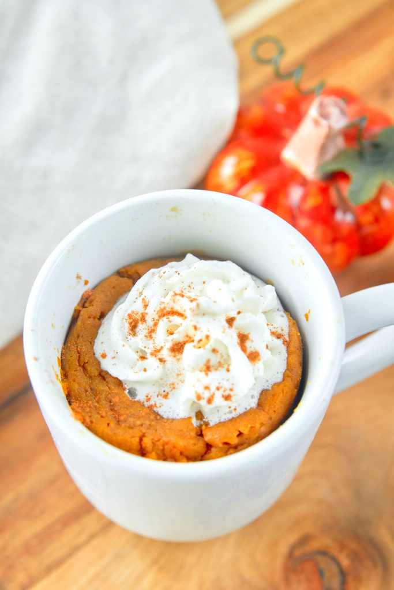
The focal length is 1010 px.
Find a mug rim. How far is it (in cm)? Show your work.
Pixel: (200, 465)
Endpoints: (25, 347), (340, 361)
Size in pixels = √((340 − 25)² + (361 − 347)²) = 315 px
Real size ≈ 8.6 cm
Depth = focal length × real size ÷ size in pixels = 1010 × 8.6 ÷ 315 = 27.6 cm
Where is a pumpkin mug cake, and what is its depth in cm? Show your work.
Pixel: (182, 359)
Endpoints: (62, 360), (300, 359)
Size in pixels = √((300 − 62)² + (360 − 359)²) = 238 px
Real size ≈ 7.0 cm
Depth = focal length × real size ÷ size in pixels = 1010 × 7.0 ÷ 238 = 29.7 cm
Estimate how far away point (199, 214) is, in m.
0.31
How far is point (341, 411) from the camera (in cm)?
38.0
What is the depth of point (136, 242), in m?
0.32
